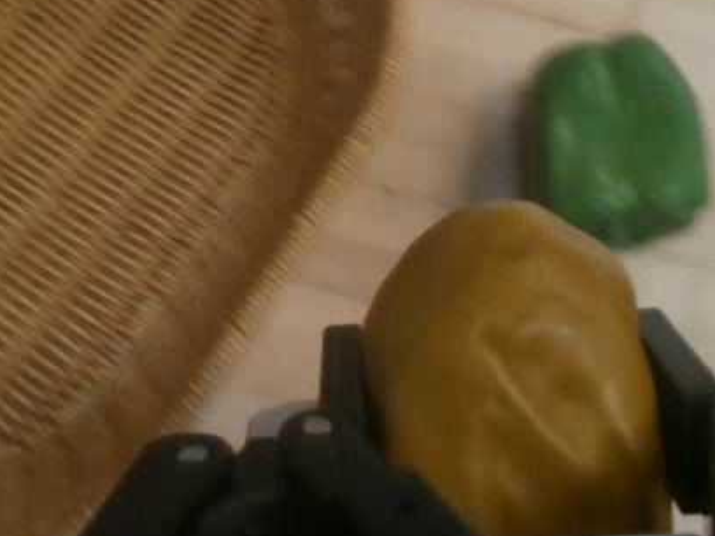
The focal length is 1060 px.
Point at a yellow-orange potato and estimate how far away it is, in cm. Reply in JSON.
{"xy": [521, 363], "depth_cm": 15.1}
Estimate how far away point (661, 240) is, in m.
0.441
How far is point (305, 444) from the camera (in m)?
0.126
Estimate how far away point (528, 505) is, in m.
0.142
